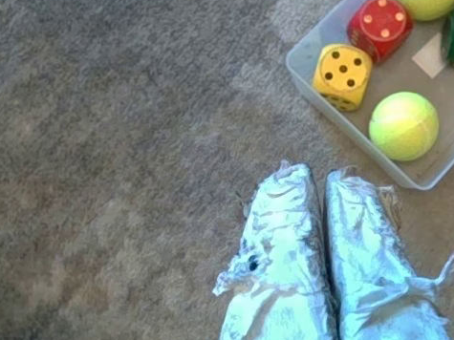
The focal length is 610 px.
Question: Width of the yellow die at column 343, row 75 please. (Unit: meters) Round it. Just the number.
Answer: 0.05

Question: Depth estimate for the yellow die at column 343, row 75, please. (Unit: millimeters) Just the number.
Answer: 579

